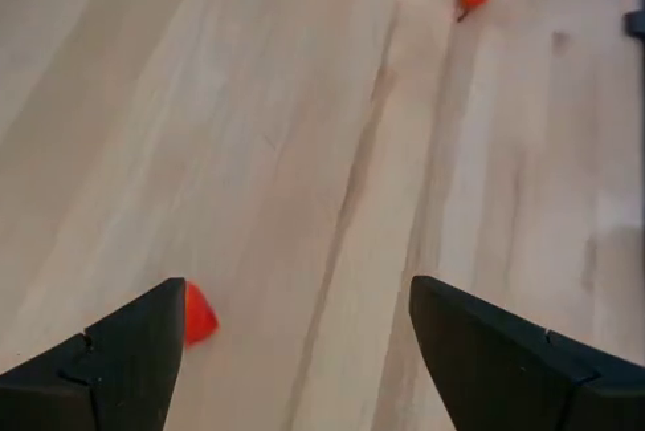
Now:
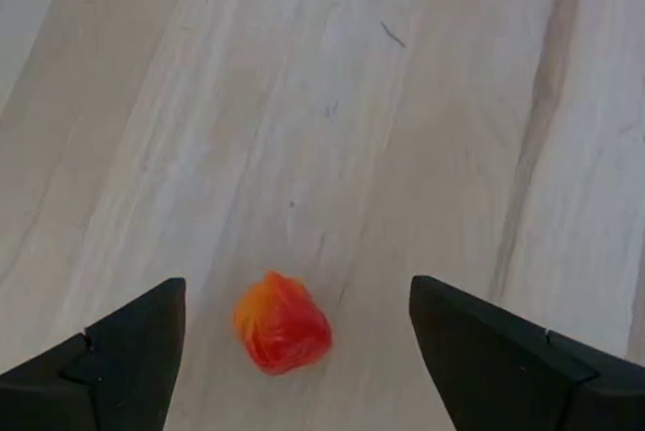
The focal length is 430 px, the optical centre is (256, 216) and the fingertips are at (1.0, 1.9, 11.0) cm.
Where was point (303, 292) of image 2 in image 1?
[200, 292]
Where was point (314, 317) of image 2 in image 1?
[206, 307]
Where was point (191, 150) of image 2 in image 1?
[134, 194]
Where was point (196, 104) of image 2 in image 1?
[139, 164]
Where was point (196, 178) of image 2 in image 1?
[137, 212]
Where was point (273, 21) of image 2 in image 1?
[197, 117]
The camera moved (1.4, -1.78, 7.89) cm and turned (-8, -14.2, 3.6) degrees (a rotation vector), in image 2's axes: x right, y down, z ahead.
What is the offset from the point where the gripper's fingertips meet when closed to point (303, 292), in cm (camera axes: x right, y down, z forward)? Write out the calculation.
Same point in image 1: (200, 292)
Lens distortion: small
Corrected for the turn = (200, 292) rotated by (8, 14.2, -3.6) degrees = (310, 231)
Parallax in y = 231 − 292 = -61 px
Pixels from centre = 231 − 216 = 15 px
Depth = (focal length × move down − pixels from centre × move ahead) / parallax = (430 × (-1.78) − 15 × 7.89) / (-61) = (-765.4 − 118.35) / (-61) = -883.75 / (-61) = 14.5 cm
Right of the camera = (x − centre x) × depth / focal length = (303 − 256) × 14.5 / 430 = 1.6 cm
Down from the camera = (y − centre y) × depth / focal length = (292 − 216) × 14.5 / 430 = 2.6 cm
From the fingertips = (right, down, depth) − fingertips = (1.6, 2.6, 14.5) − (1.0, 1.9, 11.0) = (0.6, 0.7, 3.5) cm
Between the fingers? no
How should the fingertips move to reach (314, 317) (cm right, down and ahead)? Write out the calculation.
Same point in image 1: (206, 307)
Lens distortion: small
Corrected for the turn = (206, 307) rotated by (8, 14.2, -3.6) degrees = (317, 245)
Parallax in y = 245 − 317 = -72 px
Pixels from centre = 245 − 216 = 29 px
Depth = (focal length × move down − pixels from centre × move ahead) / parallax = (430 × (-1.78) − 29 × 7.89) / (-72) = (-765.4 − 228.81) / (-72) = -994.21 / (-72) = 13.8 cm
Right of the camera = (x − centre x) × depth / focal length = (314 − 256) × 13.8 / 430 = 1.9 cm
Down from the camera = (y − centre y) × depth / focal length = (317 − 216) × 13.8 / 430 = 3.2 cm
From the fingertips = (right, down, depth) − fingertips = (1.9, 3.2, 13.8) − (1.0, 1.9, 11.0) = (0.9, 1.3, 2.8) cm
Between the fingers? no
